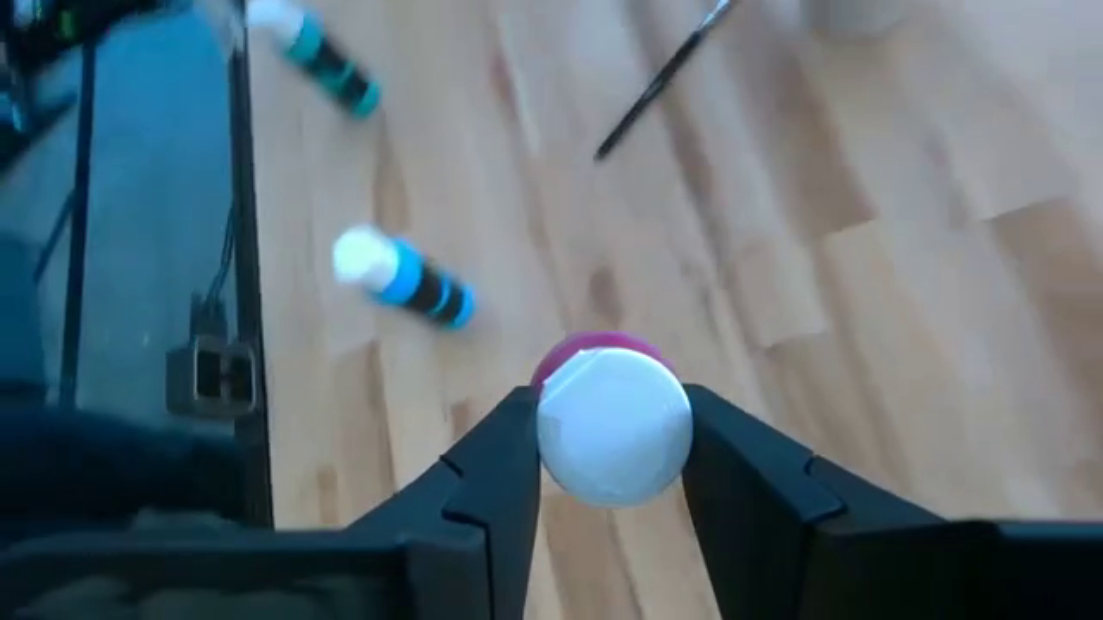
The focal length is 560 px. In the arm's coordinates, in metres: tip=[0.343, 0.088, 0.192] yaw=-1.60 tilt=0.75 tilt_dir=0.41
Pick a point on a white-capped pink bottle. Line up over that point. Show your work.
White-capped pink bottle: at (614, 422)
Spot straight below the gripper: (615, 403)
Error right in the image ≈ 0.004 m
Error up in the image ≈ -0.005 m
Image right, in the arm's axes = (cos(yaw), sin(yaw)) = (cos(-1.60), sin(-1.60)) = (-0.029, -1.000)
Image up, in the arm's axes = (-sin(yaw), cos(yaw)) = (1.000, -0.029)
Move = error right × image right + error up × image up = 0.004 × (-0.029, -1.000) + (-0.005) × (1.000, -0.029) = (-0.005, -0.004) m
Goal = tip + move = (0.343, 0.088) + (-0.005, -0.004) = (0.338, 0.084) m
Distance to move = √((-0.005)² + (-0.004)²) = 0.006 m
Lined up already (within 0.02 m)? 0.006 < 0.02, so yes
